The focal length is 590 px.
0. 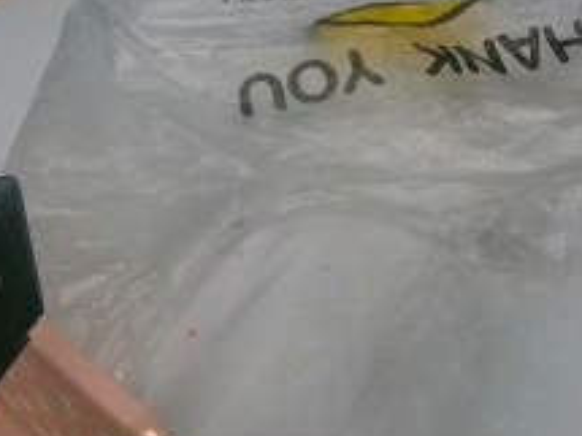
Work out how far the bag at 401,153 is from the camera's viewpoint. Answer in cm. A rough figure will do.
Estimated at 29 cm.
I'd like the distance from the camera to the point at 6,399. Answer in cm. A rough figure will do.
18 cm.
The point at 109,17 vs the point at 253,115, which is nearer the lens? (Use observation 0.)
The point at 253,115 is in front.
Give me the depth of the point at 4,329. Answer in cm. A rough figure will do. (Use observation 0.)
The camera is 8 cm from the point at 4,329.
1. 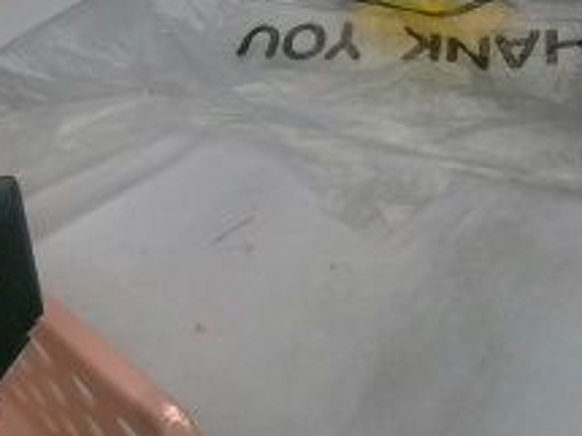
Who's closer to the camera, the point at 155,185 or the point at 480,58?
It looks like the point at 155,185 is nearer.
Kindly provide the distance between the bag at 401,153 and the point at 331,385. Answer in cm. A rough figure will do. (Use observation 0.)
Straight line: 13 cm.
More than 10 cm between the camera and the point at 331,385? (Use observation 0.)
yep
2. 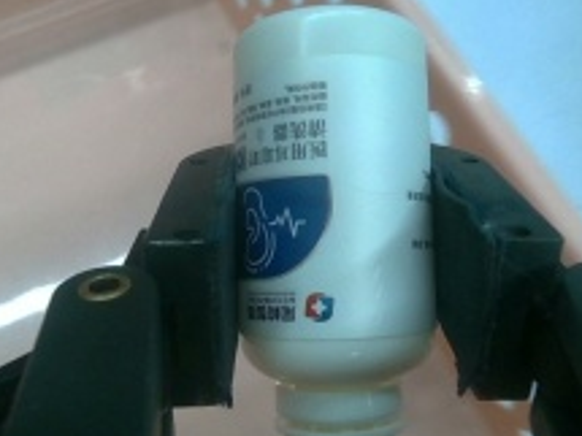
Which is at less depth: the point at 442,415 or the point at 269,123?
Closer: the point at 269,123
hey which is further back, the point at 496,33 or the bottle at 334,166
The farther one is the point at 496,33.
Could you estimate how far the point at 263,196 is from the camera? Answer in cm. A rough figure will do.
It's roughly 10 cm from the lens.
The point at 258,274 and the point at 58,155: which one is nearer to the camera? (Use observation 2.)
It's the point at 258,274.
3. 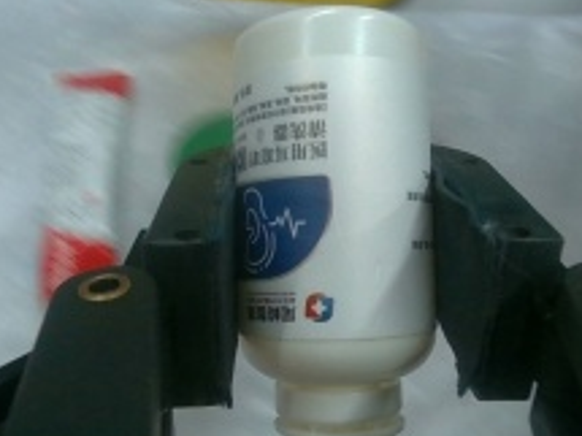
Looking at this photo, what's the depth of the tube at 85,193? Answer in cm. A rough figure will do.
21 cm, roughly.
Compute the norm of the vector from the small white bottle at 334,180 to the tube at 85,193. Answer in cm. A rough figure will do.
14 cm
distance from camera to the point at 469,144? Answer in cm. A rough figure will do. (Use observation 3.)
I'd estimate 26 cm.
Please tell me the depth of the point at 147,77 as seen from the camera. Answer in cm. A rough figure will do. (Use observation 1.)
Estimated at 34 cm.
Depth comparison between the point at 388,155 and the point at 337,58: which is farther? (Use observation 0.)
The point at 337,58 is more distant.
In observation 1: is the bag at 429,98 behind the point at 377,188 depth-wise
yep
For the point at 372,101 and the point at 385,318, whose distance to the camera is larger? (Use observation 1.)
The point at 372,101 is more distant.
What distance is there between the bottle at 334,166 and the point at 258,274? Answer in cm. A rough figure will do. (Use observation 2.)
2 cm
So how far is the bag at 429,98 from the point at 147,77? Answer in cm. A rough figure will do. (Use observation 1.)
Close to 16 cm.
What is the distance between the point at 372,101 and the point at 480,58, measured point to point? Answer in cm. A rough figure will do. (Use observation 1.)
Looks like 8 cm.
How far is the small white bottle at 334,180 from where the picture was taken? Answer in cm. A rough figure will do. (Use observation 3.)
The camera is 9 cm from the small white bottle at 334,180.
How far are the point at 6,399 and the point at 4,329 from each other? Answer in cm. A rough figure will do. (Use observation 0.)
Best guess: 12 cm.
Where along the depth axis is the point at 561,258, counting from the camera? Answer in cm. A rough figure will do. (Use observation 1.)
It's about 25 cm away.
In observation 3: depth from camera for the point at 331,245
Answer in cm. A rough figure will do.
Roughly 9 cm.
